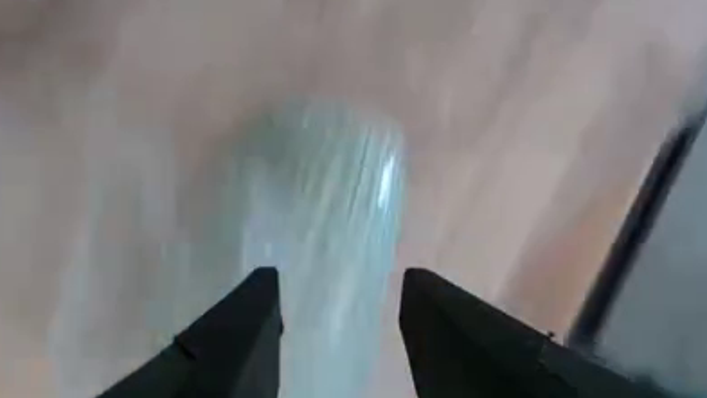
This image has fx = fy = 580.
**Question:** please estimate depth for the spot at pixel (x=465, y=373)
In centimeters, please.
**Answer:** Roughly 7.9 cm

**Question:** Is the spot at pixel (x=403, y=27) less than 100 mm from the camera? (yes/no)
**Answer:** No

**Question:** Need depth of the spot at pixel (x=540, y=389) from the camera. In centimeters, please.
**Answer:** Roughly 6.5 cm

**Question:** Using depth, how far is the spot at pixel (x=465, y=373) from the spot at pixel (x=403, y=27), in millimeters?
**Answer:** Roughly 228 mm

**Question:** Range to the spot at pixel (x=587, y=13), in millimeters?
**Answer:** Roughly 325 mm

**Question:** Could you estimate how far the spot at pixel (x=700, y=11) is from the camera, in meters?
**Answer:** Roughly 0.358 m

